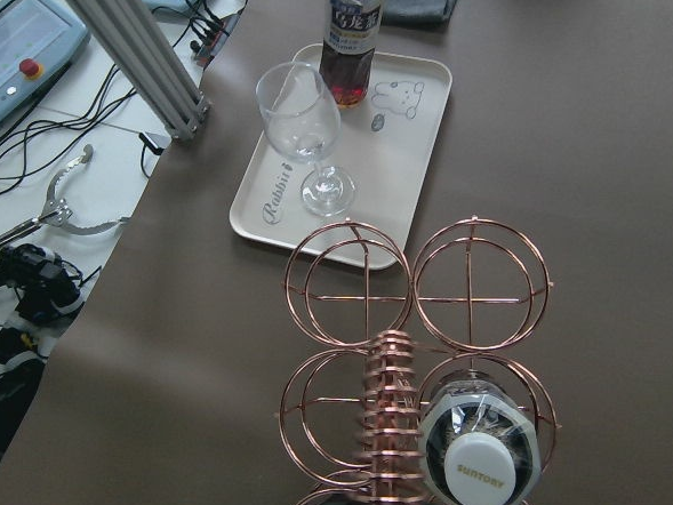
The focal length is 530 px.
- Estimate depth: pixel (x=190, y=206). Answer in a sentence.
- Looking through the camera, pixel (x=190, y=206) is about 0.683 meters away.
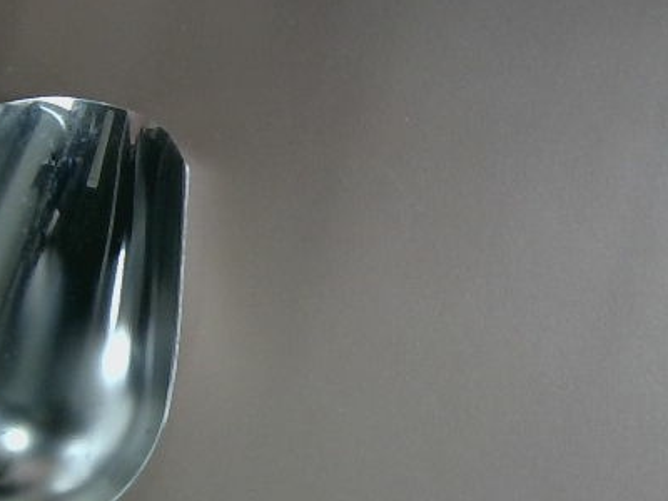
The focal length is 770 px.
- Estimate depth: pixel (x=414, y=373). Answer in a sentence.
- Looking through the camera, pixel (x=414, y=373) is about 0.302 meters away.
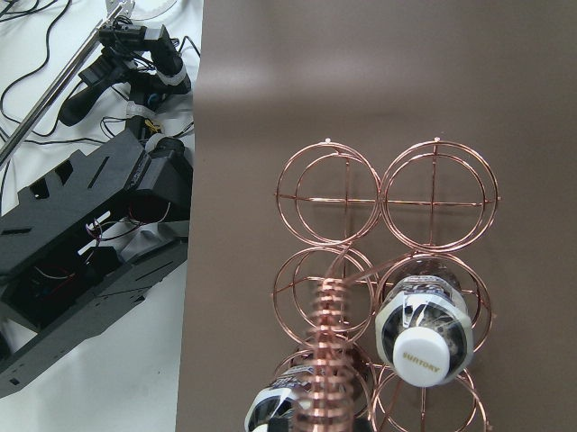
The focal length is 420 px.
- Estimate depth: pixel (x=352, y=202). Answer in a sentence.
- Looking through the camera, pixel (x=352, y=202) is about 0.461 meters away.
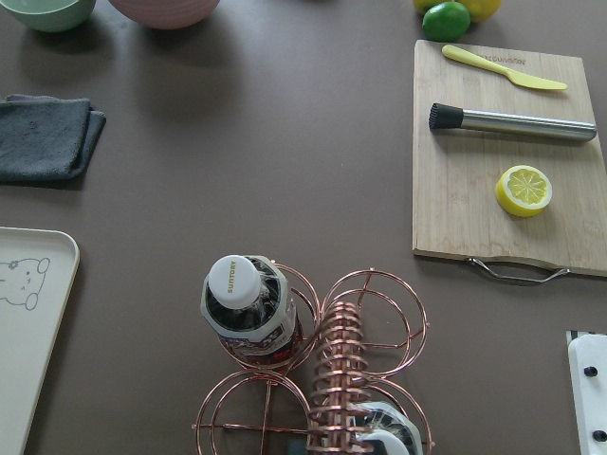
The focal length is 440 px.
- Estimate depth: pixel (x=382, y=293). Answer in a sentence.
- Looking through the camera, pixel (x=382, y=293) is about 0.490 meters away.
